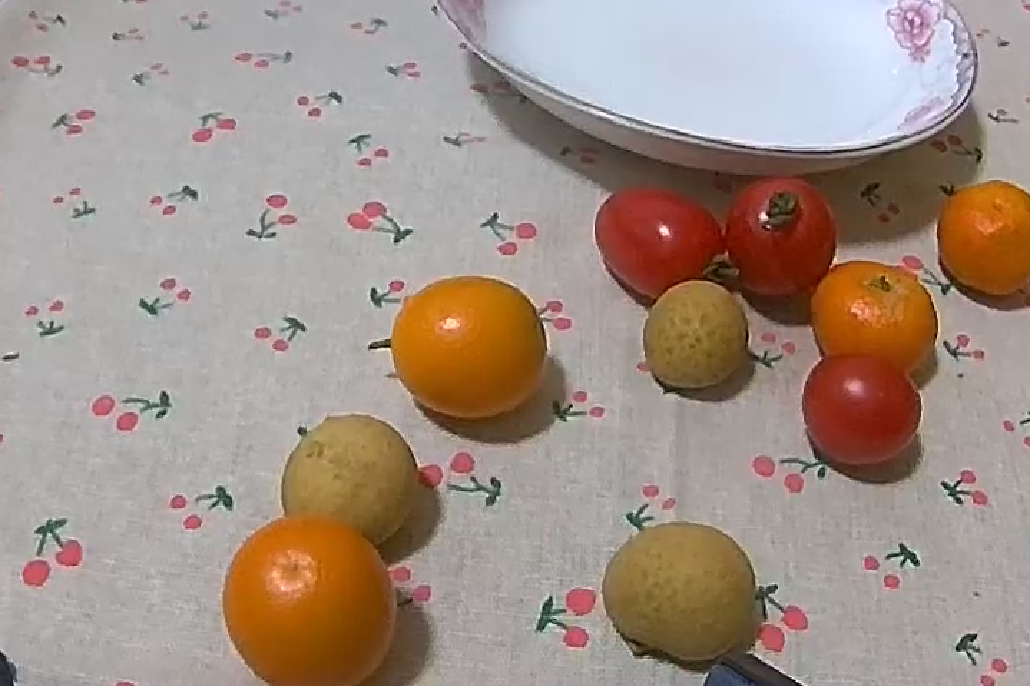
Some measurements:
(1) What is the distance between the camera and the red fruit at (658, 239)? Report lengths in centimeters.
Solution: 26.2 cm
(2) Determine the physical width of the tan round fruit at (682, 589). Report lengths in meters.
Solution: 0.031 m
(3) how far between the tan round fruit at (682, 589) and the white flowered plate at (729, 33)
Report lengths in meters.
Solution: 0.238 m
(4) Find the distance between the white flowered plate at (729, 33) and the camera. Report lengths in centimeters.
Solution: 35.0 cm
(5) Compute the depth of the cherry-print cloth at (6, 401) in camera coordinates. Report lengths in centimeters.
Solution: 25.9 cm
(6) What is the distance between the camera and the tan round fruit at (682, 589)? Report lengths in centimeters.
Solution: 19.8 cm
